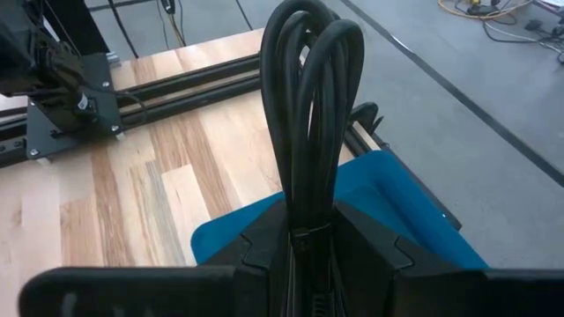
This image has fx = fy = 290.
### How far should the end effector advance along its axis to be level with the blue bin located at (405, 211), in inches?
8.8

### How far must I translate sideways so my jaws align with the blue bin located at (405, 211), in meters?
right: 0.147

